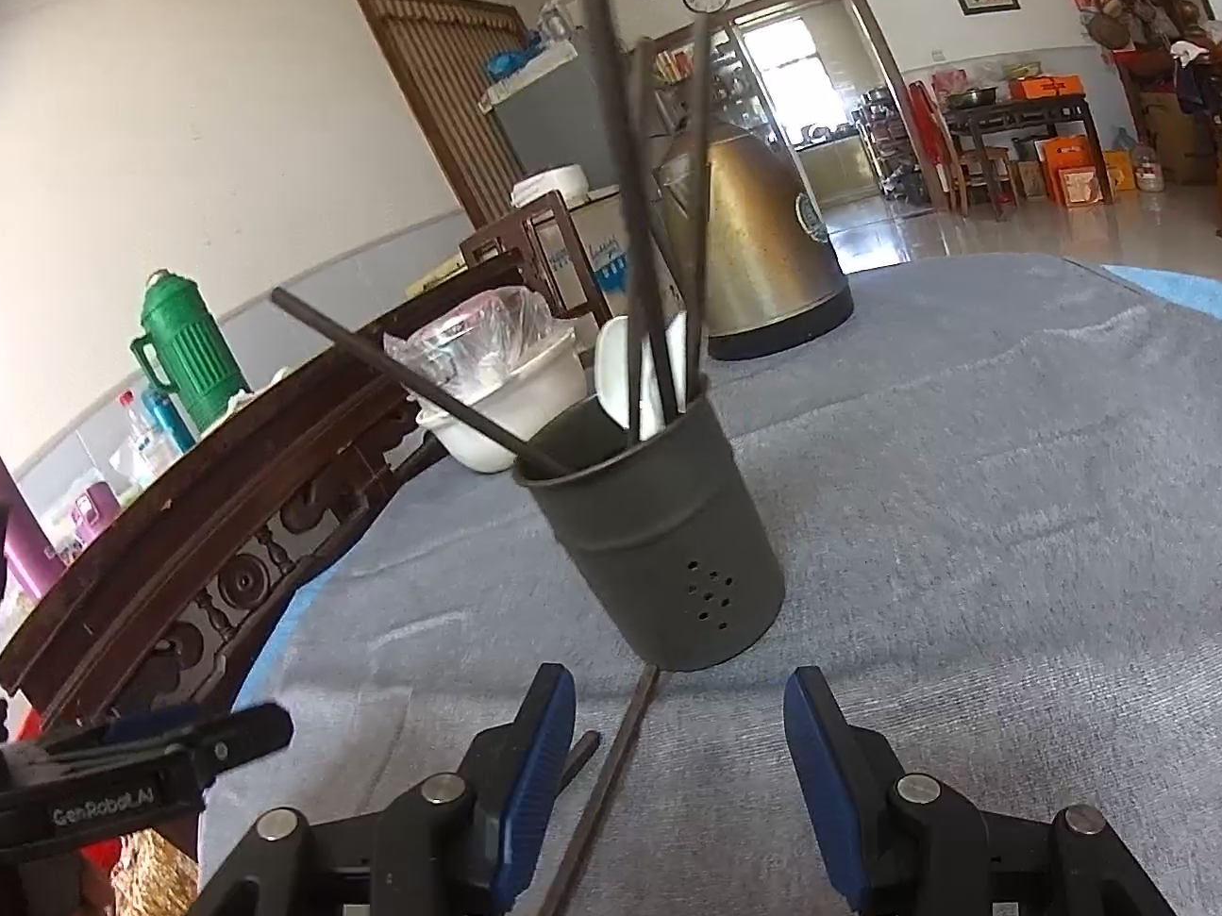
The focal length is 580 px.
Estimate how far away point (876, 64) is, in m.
2.89
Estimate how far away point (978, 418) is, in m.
0.28
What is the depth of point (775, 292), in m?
0.45
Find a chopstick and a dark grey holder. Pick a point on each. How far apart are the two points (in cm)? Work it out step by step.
Chopstick: pixel (604, 78), depth ≈ 12.9 cm
Dark grey holder: pixel (656, 521), depth ≈ 18.3 cm
Difference in the image plane ≈ 12.7 cm
Depth difference = 18.3 - 12.9 = 5.4 cm
Total distance = sqrt(difference in the image plane^2 + depth difference^2) = sqrt(12.7^2 + 5.4^2) = 13.8 cm
